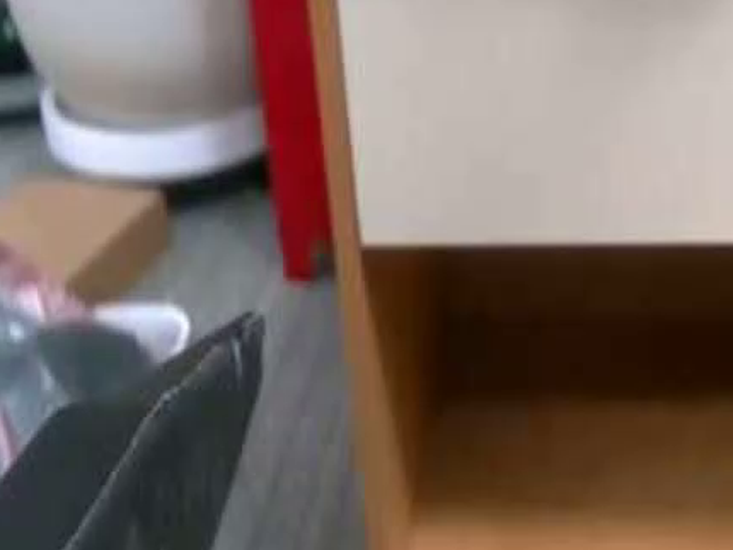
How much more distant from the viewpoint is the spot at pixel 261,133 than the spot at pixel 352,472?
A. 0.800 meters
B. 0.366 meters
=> B
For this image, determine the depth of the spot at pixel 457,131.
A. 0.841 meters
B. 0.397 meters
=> B
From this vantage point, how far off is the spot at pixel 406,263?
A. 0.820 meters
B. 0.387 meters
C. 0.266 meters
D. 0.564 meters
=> D
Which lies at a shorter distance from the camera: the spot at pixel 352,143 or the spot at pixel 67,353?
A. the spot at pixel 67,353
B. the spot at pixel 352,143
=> B
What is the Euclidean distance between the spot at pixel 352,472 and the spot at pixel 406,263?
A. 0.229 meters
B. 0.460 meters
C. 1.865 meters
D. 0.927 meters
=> A
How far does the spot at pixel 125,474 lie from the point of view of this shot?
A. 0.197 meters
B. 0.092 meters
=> B
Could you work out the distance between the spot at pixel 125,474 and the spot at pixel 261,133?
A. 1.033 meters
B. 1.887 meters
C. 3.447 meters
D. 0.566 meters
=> A
